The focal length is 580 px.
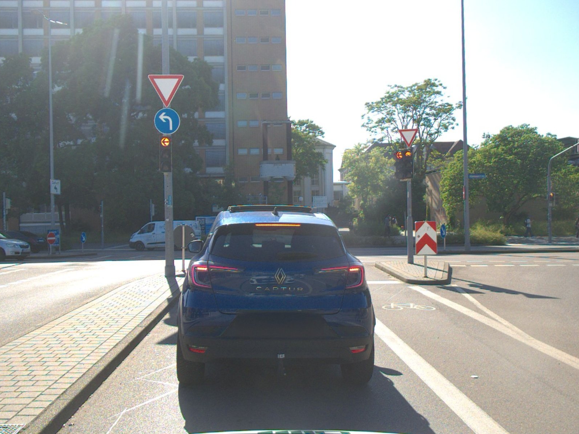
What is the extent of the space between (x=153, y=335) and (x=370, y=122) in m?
65.2

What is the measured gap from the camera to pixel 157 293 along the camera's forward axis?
34.5ft

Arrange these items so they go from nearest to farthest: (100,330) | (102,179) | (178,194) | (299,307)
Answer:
(299,307)
(100,330)
(102,179)
(178,194)

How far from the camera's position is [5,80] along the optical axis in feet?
162

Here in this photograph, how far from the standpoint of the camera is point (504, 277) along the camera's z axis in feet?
47.4

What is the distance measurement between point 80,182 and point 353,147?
41.7m

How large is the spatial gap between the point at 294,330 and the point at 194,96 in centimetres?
5120

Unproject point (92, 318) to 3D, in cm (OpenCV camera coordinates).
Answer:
(-271, 133, 798)

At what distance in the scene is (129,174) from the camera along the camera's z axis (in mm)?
51971

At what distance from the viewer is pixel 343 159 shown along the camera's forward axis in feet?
263

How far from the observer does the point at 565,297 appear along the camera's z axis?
11.2 meters

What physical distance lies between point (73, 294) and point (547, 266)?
12414 millimetres

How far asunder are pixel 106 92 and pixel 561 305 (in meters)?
45.9

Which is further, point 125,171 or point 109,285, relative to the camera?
point 125,171

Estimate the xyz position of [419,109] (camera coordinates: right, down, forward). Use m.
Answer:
(14.91, -11.77, 67.69)

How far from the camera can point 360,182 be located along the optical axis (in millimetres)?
77228

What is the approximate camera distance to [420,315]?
9.13 m

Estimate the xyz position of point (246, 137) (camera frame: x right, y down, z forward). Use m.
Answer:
(-5.92, -10.25, 79.33)

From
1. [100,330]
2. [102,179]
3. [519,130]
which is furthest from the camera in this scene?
[102,179]

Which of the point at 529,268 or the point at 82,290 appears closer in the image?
the point at 82,290

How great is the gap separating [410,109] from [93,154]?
1410 inches

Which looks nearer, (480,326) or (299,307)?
(299,307)

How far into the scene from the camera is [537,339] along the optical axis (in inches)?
294
